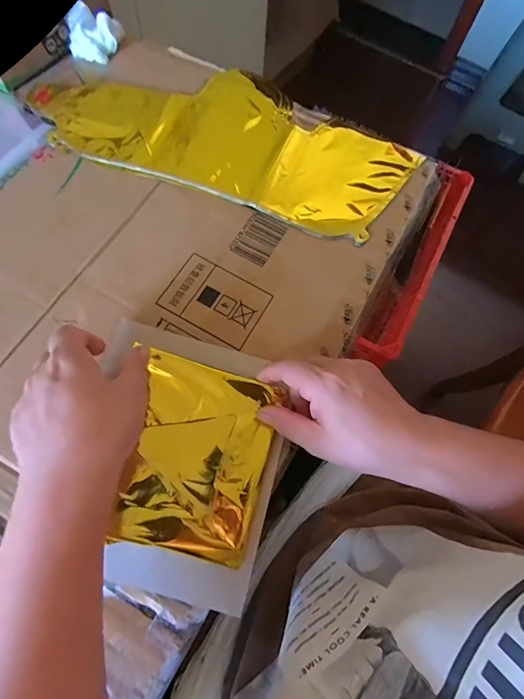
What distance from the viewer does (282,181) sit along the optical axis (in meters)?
0.417

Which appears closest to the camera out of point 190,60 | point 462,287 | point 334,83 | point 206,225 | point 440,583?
point 440,583

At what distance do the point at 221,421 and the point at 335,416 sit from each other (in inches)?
3.81

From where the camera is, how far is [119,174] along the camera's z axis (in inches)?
15.91

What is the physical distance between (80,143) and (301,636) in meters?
0.506

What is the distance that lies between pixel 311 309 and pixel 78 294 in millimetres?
214

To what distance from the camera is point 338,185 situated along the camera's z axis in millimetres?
412

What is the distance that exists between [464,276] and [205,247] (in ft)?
4.690

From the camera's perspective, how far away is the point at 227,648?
39.1 cm

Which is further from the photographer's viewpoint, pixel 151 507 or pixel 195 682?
pixel 195 682

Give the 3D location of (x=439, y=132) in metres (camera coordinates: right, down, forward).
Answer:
(0.782, -0.956, 1.694)

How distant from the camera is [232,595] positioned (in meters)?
0.279

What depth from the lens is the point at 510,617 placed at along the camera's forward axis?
18.4 centimetres

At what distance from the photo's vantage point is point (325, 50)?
1.654 meters

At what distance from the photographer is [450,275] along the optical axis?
4.903 feet

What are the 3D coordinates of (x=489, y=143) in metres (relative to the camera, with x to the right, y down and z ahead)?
(0.951, -0.858, 1.604)

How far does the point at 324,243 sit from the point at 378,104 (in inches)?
70.52

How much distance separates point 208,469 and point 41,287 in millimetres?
224

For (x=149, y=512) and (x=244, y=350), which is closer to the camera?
(x=149, y=512)

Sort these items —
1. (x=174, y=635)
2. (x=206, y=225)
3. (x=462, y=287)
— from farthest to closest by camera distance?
(x=462, y=287)
(x=206, y=225)
(x=174, y=635)

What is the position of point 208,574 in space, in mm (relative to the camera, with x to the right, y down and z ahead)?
(-39, 166, 283)

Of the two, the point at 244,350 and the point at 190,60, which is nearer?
the point at 244,350

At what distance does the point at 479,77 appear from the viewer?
1498mm
